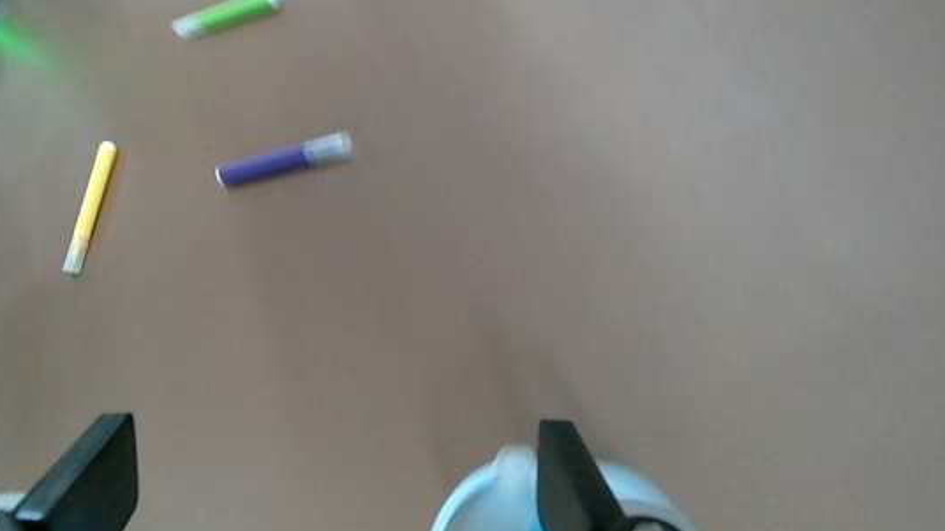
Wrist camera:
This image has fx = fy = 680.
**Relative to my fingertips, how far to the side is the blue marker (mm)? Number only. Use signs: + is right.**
-32

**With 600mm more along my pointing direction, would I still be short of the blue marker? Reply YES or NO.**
NO

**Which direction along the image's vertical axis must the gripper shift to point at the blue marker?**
up

